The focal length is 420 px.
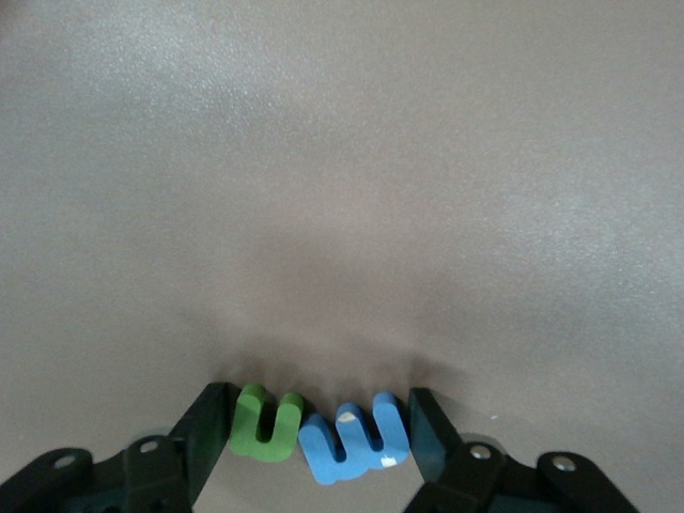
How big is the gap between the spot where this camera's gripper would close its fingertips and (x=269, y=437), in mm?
26

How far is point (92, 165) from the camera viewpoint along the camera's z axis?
0.14 m

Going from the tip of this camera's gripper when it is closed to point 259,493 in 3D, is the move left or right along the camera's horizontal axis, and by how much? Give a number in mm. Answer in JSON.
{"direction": "left", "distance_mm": 22}

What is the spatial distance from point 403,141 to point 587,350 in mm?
93

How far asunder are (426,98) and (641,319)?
0.10 m

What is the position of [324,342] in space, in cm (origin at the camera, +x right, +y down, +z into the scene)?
(-0.7, 2.8, 14.2)

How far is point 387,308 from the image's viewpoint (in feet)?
0.46

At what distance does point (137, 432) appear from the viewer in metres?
0.15

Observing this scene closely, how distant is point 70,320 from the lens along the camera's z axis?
0.475 feet

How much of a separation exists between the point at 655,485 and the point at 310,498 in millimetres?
122

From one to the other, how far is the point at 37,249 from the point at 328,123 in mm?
108

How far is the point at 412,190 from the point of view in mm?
132

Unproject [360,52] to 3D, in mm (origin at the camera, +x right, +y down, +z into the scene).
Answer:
(5, -63, 126)

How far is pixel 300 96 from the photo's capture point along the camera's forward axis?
5.06 inches

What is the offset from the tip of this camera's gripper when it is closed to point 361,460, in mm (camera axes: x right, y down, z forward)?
(16, 5, -25)

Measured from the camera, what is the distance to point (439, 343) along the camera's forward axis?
14.0 cm

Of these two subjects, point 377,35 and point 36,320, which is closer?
point 377,35

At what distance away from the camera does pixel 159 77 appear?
13.0 centimetres

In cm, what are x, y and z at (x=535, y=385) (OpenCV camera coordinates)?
(6.5, 4.3, 14.1)

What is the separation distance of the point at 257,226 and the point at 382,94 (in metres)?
0.06

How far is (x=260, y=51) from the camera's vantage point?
0.416 ft

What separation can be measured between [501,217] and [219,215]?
0.300 feet
